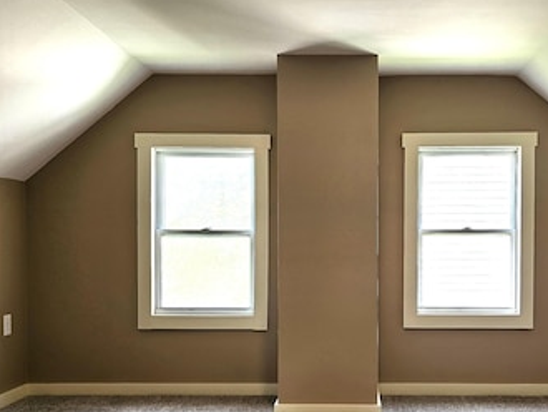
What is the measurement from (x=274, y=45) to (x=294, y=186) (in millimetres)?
853

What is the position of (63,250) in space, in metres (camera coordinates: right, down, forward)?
(-1.49, 0.33, 4.80)

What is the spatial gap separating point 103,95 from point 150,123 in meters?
0.40

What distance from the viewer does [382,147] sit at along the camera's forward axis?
15.0ft

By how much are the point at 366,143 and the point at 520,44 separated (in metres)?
1.09

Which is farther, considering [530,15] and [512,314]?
[512,314]

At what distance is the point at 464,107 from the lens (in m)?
4.56

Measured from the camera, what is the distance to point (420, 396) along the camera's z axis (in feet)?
14.4

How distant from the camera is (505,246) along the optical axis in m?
4.51

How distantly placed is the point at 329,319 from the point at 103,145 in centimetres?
209

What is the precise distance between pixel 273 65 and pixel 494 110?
1593mm

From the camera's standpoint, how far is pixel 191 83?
187 inches

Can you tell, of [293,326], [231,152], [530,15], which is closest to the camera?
[530,15]

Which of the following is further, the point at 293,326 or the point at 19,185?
the point at 19,185

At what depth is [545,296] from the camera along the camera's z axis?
4399 mm

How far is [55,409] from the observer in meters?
4.30

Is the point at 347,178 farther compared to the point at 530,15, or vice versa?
the point at 347,178

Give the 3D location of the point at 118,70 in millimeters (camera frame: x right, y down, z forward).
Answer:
(-987, -864, 4370)

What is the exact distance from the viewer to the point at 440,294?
454cm

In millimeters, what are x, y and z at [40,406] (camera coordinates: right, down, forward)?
(-1546, 1341, 4396)

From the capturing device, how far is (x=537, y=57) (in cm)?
399

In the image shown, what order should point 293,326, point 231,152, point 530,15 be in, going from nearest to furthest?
point 530,15 → point 293,326 → point 231,152

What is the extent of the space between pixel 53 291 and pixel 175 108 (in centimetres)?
158
